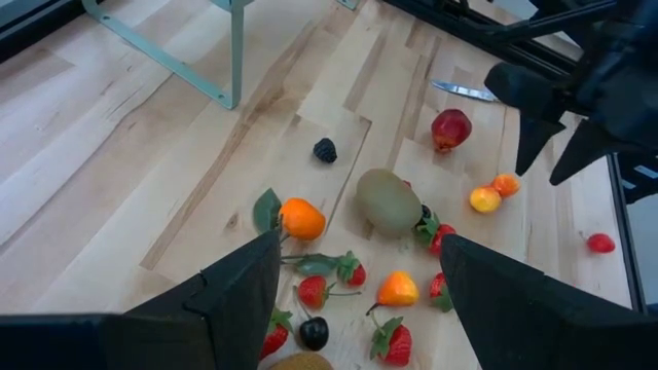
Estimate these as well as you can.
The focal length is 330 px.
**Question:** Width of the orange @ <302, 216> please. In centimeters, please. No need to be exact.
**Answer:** Maybe 4 centimeters.

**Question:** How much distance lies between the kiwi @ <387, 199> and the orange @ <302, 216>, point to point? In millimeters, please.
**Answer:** Somewhere around 85 millimeters.

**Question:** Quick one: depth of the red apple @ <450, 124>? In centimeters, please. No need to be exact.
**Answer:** 41 centimeters.

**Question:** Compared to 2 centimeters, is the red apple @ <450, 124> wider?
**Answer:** Yes.

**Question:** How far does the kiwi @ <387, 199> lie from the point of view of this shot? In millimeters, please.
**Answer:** 320 millimeters.

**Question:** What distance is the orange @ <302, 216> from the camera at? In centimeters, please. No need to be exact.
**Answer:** Close to 29 centimeters.

